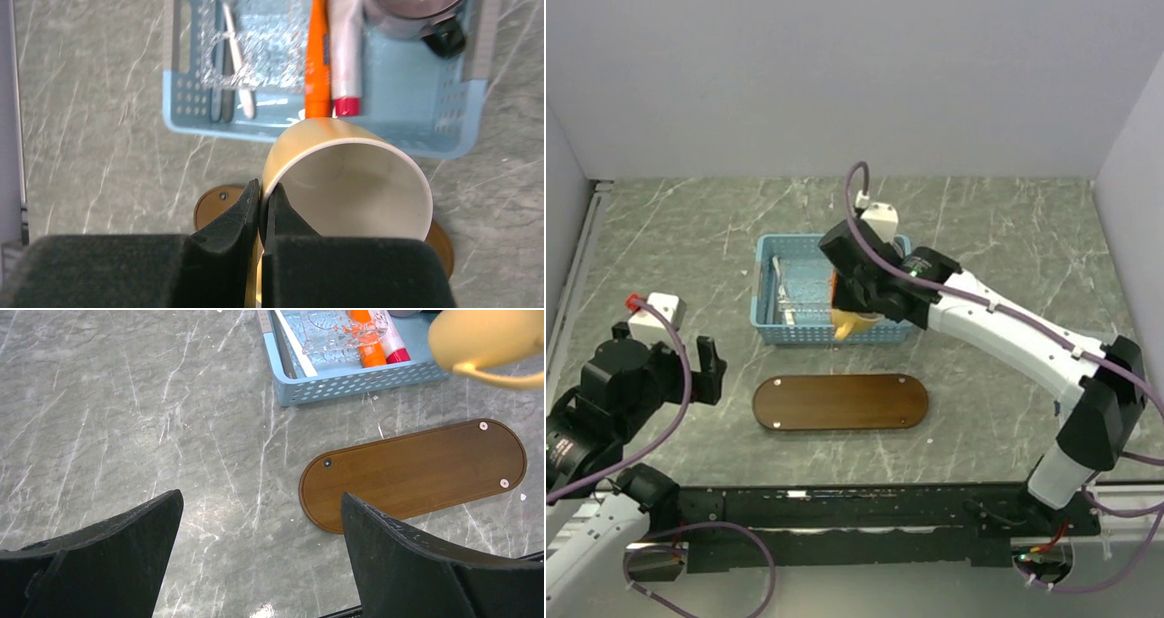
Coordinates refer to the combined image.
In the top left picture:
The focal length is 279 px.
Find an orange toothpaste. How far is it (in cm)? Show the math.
Position in the image: (317, 57)
Edges: (305, 59), (329, 59)
Size in pixels = 329 - 305 = 24 px
Actual size ~ 2.6 cm
Distance = focal length * actual size / size in pixels = 279 * 2.6 / 24 = 30.2 cm
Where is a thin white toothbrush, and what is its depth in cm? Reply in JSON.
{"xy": [238, 57], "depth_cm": 34.4}
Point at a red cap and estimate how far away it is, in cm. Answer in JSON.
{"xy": [347, 107], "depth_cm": 29.6}
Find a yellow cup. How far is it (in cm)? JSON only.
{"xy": [349, 186], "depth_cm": 19.2}
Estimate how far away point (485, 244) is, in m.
0.302
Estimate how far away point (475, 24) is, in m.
0.218
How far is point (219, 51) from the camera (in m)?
0.355
